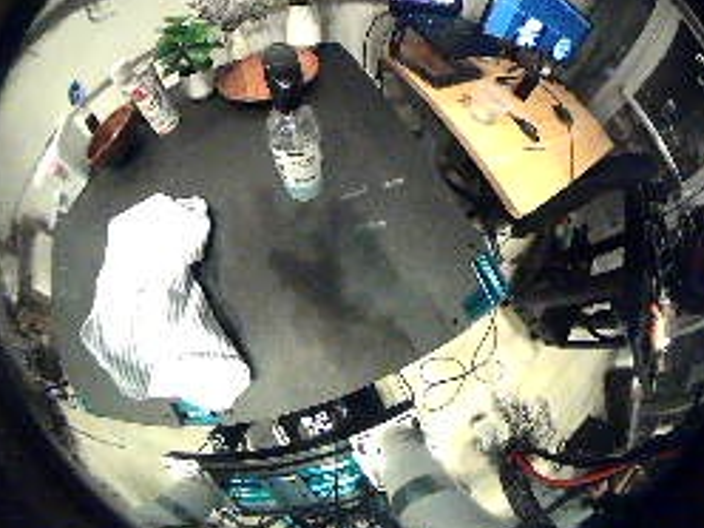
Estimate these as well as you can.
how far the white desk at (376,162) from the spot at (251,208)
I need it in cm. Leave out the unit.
no white desk in this image
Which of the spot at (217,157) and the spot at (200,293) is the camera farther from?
spot at (217,157)
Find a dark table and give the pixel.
(356,285)
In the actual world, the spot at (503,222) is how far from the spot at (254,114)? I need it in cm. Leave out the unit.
136.8
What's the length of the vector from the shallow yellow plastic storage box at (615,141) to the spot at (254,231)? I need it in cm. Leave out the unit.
not in the image
